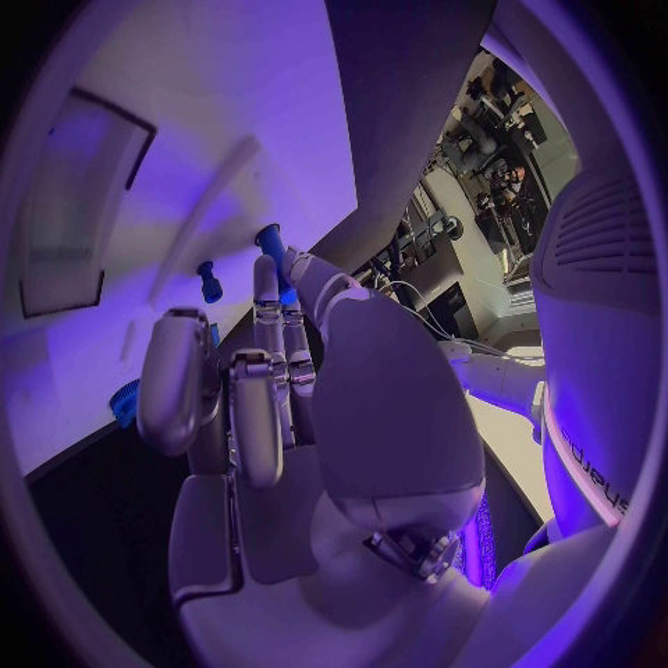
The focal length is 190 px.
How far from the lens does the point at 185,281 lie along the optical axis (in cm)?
10.4

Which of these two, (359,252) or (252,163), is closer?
(252,163)

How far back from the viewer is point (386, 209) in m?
0.291

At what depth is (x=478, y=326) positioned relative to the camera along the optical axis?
2.279 m

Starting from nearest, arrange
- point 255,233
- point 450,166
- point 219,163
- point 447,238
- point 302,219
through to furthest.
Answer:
point 219,163 → point 255,233 → point 302,219 → point 447,238 → point 450,166

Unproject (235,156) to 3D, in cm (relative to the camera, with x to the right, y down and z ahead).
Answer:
(-4.4, -6.7, 6.7)

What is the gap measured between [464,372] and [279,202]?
18.81 inches

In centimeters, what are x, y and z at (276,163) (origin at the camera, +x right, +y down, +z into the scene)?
(-2.9, -7.5, 8.5)

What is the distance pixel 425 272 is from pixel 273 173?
144.9 cm

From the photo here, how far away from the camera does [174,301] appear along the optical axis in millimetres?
109

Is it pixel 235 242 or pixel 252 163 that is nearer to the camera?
pixel 252 163

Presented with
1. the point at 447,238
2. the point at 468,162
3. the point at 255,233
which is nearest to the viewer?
the point at 255,233

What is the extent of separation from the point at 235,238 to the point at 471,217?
3193 mm

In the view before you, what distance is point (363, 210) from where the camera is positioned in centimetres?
24.1

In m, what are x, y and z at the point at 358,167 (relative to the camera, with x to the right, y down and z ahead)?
(0.027, -0.121, 0.145)

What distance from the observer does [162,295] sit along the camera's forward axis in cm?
9.4

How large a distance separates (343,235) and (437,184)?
2.854 metres

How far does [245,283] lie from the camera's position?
0.571ft

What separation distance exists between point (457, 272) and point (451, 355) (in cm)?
115.1

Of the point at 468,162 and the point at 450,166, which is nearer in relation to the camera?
the point at 468,162

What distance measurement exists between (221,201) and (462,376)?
0.510m

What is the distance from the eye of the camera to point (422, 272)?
1.292 meters

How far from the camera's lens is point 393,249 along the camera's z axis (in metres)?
0.688
